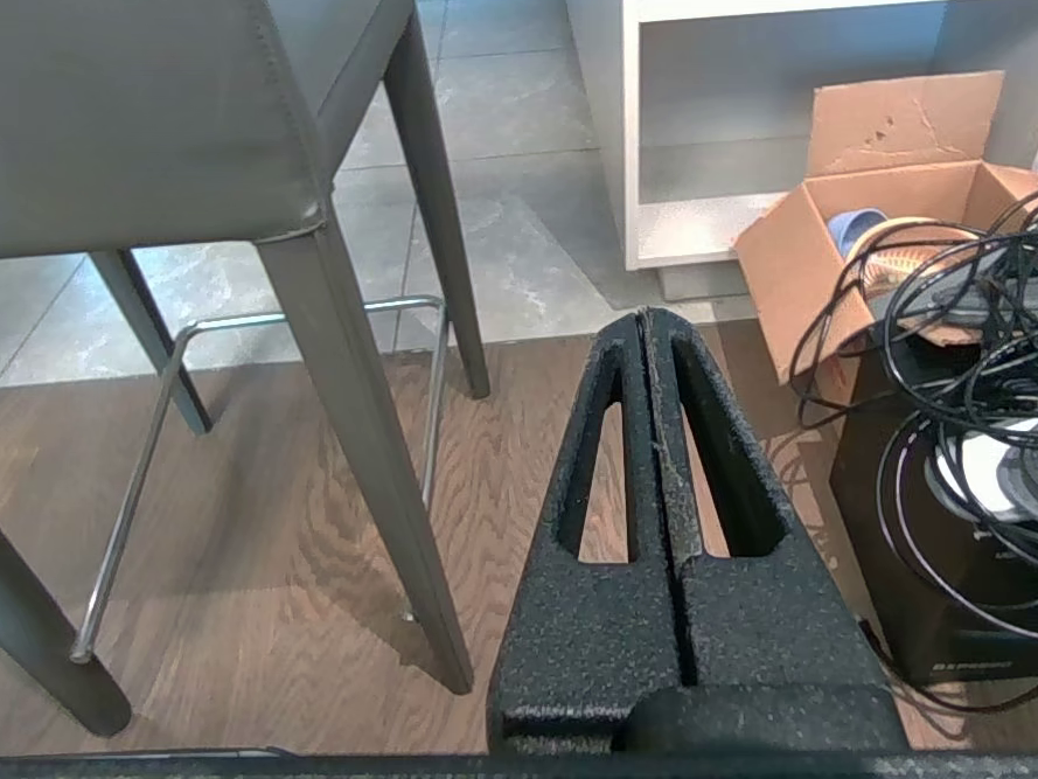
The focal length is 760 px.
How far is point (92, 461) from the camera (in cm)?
100.8
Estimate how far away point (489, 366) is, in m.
1.11
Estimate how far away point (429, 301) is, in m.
0.98
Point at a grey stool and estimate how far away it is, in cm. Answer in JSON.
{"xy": [104, 91], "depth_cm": 34.7}
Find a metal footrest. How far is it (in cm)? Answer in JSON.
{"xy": [420, 301], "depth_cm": 97.9}
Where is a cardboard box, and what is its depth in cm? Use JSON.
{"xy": [898, 164], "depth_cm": 100.6}
